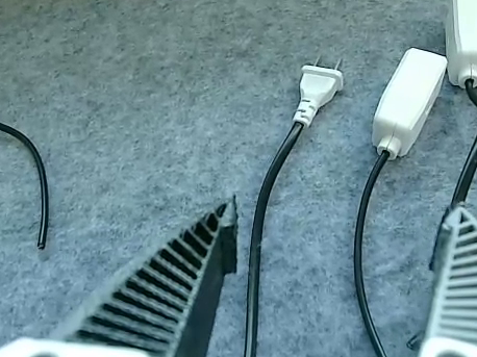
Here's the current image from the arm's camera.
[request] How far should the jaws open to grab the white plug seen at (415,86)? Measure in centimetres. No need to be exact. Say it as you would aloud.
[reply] Two centimetres
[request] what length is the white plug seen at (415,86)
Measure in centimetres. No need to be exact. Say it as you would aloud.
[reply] Five centimetres
